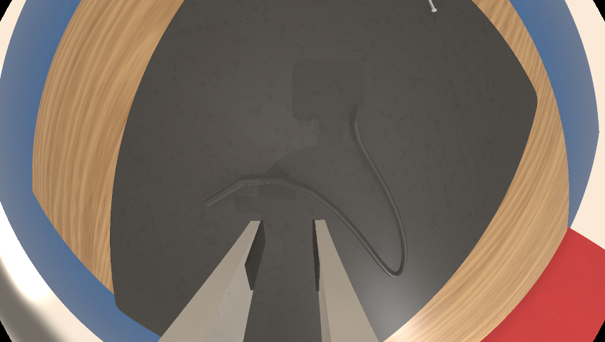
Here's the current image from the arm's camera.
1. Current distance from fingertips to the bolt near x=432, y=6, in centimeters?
22.1 centimeters
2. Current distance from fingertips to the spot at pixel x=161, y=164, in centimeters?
12.2 centimeters
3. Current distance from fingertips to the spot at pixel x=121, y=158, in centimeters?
17.1 centimeters
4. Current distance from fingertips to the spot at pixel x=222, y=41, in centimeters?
14.3 centimeters
